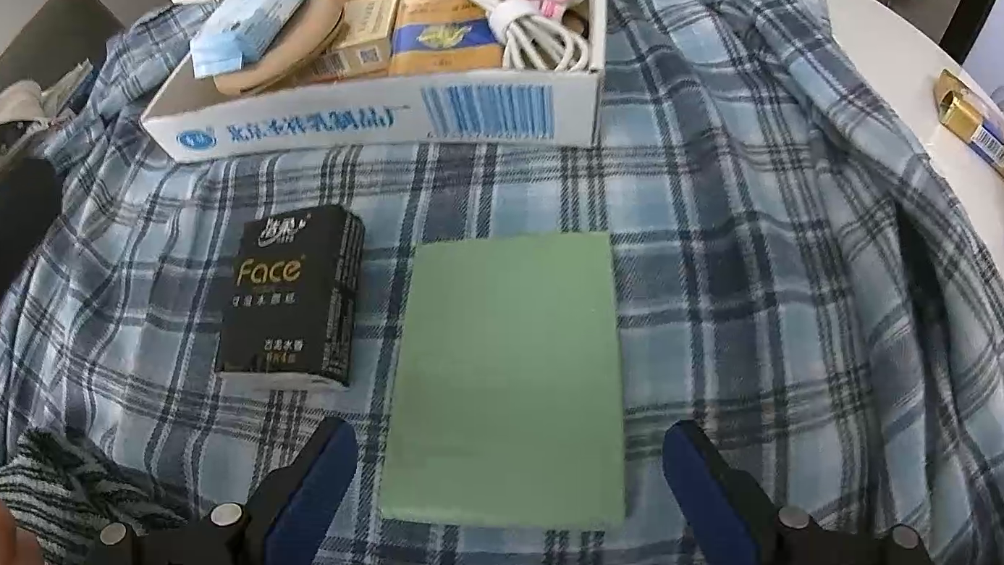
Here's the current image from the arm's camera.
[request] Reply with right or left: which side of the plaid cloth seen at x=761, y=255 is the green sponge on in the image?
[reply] Left.
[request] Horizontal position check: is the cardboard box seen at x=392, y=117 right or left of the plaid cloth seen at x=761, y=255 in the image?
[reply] Left.
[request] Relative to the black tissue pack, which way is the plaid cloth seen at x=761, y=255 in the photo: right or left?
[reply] Right.
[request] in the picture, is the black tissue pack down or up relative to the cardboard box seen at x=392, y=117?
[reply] Down.
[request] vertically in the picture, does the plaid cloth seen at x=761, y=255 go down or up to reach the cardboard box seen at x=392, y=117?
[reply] Up.
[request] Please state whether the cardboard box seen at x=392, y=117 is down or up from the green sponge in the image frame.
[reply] Up.
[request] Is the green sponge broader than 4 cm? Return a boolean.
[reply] True
